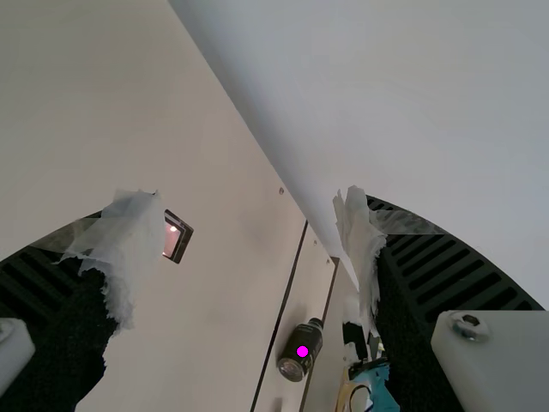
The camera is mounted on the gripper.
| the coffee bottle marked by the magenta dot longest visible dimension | 16.9 centimetres |
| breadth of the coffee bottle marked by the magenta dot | 7.7 centimetres |
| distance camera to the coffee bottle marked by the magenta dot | 74.8 centimetres |
